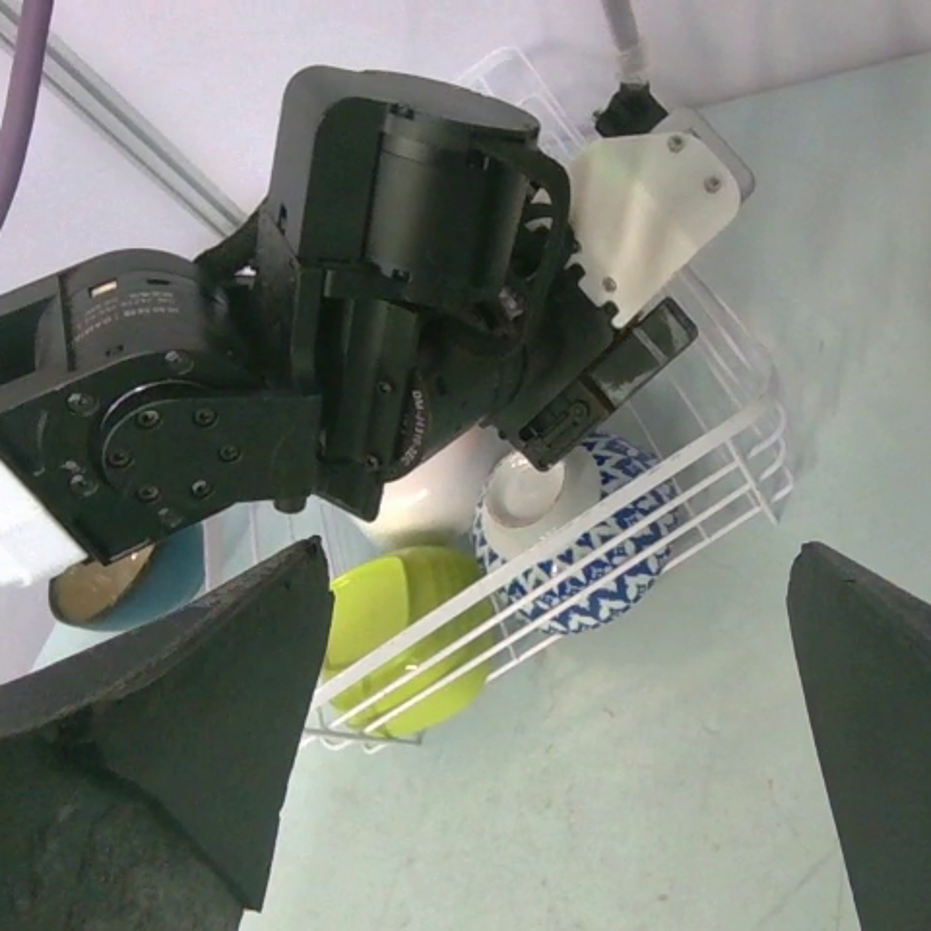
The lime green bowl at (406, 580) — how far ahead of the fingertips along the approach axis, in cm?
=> Approx. 14.7 cm
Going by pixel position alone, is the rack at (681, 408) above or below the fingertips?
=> Above
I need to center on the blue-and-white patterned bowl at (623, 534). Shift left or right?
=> Right
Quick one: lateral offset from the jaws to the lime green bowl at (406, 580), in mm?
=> Left 81 mm
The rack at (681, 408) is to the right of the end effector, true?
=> Yes
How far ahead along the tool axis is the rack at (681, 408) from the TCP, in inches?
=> Approx. 10.2 in
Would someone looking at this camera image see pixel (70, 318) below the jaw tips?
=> No
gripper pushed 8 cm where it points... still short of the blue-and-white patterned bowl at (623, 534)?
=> Yes
